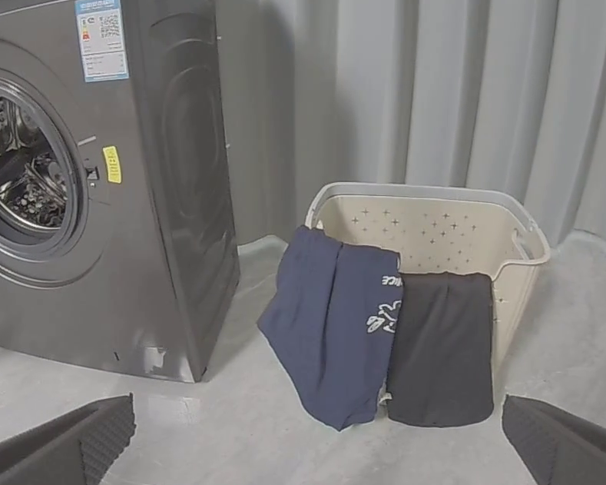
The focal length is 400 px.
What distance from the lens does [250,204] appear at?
1157 millimetres

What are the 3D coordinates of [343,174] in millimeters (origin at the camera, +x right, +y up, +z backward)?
(119, 198, -1146)

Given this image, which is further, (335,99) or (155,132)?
(335,99)

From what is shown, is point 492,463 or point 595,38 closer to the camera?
point 492,463

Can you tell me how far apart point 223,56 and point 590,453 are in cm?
101.7

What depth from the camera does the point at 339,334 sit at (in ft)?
1.90

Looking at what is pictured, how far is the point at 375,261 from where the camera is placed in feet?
1.79

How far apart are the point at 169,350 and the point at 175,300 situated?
12.8 cm

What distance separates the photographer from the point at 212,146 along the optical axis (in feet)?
2.60

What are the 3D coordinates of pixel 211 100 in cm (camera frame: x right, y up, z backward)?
(-18.8, 28.9, -77.3)

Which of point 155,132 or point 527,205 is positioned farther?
point 527,205

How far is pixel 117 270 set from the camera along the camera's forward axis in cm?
63.7

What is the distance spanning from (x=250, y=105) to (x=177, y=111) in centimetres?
44.6

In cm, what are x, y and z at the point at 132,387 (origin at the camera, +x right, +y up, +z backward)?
(-35.3, -30.8, -78.1)

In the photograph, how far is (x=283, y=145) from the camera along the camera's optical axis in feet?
3.45

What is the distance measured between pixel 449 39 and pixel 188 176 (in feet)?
2.34

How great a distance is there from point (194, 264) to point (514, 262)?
543 millimetres

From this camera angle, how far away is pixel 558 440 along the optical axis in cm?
7.9

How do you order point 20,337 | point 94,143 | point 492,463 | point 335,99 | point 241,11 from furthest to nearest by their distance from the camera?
point 335,99
point 241,11
point 20,337
point 492,463
point 94,143

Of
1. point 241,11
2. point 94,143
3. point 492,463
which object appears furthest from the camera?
point 241,11

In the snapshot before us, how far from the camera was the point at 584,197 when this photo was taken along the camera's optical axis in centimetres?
114.6

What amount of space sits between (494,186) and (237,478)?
38.60 inches

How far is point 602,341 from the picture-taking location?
0.82 m
